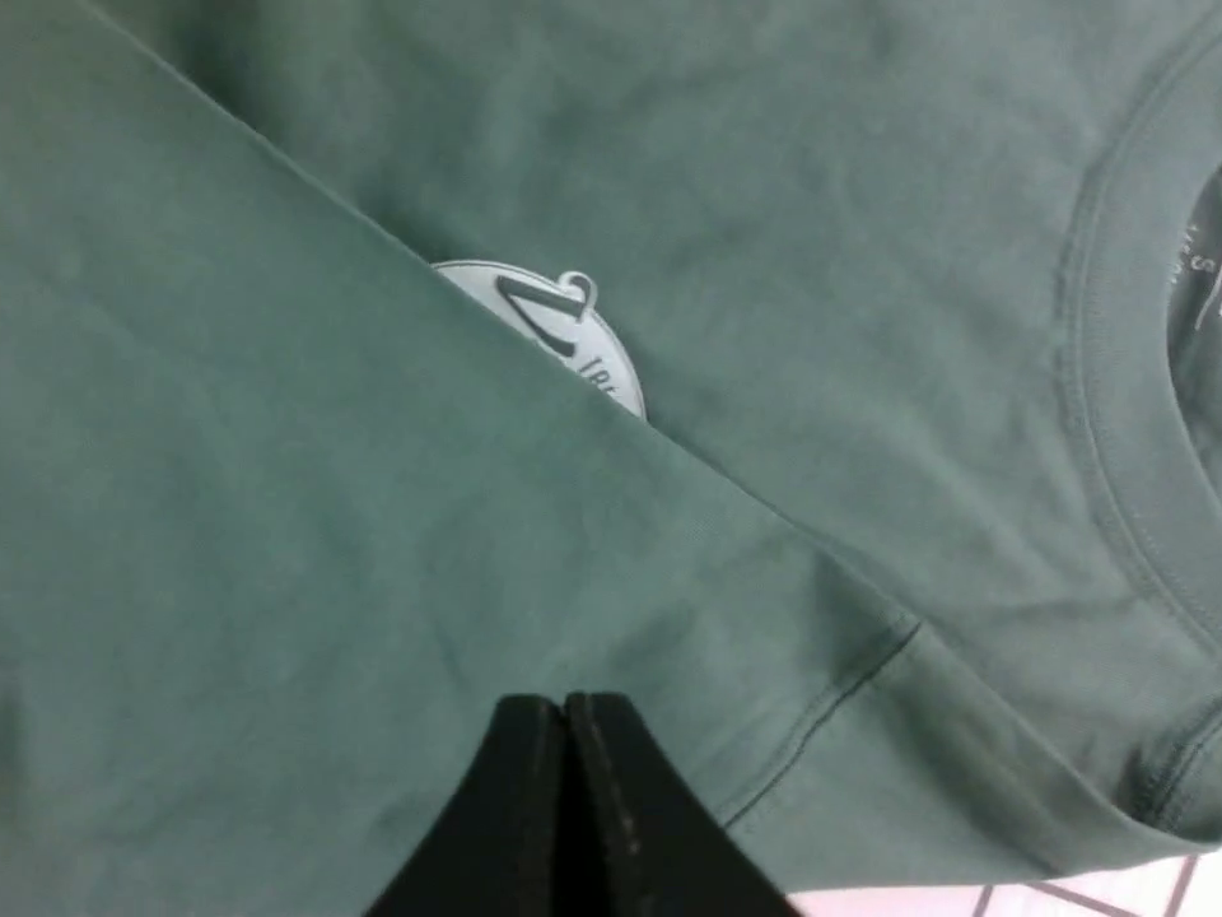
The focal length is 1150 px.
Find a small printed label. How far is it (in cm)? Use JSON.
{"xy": [547, 307], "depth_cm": 26.3}
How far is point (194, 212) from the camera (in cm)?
25.2
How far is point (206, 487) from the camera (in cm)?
25.1
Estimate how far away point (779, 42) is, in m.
0.27
